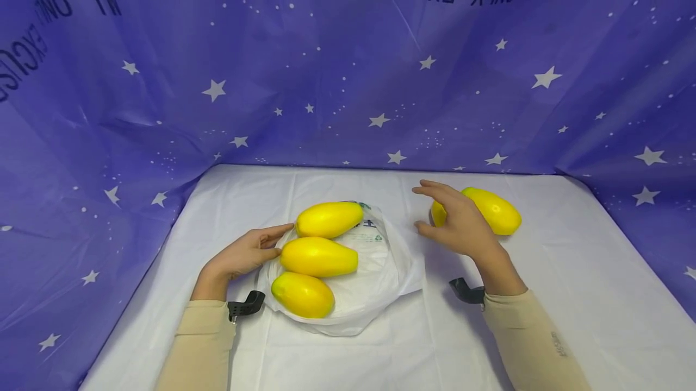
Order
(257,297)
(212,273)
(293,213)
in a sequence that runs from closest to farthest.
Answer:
(212,273) < (257,297) < (293,213)

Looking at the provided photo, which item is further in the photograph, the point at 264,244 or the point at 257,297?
the point at 264,244

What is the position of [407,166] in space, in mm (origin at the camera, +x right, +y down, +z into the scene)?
(149, -86, 659)

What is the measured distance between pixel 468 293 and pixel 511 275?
8.7 cm

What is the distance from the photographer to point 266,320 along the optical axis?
0.438m

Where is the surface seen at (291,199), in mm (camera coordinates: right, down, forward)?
(-142, 10, 620)

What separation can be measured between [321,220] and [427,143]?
0.321 meters

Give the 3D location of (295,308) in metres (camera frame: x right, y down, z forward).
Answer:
(-0.085, 0.199, 0.403)

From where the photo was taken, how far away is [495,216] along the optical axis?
0.508 metres

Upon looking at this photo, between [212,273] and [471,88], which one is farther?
[471,88]

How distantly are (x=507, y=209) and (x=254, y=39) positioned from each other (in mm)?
573

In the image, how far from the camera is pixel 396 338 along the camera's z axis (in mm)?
424

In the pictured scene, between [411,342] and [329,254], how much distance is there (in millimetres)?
208

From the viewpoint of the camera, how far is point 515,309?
0.333m

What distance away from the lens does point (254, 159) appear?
0.663 meters

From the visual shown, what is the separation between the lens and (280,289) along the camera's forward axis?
40.8 cm

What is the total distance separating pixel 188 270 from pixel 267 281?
169 millimetres

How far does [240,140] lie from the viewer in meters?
0.632

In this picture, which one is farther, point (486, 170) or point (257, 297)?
point (486, 170)

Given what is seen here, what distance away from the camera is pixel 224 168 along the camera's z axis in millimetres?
675

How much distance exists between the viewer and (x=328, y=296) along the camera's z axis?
16.73 inches

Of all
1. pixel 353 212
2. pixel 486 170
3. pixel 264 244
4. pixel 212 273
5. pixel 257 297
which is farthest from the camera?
pixel 486 170

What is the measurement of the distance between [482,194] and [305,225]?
0.387 metres
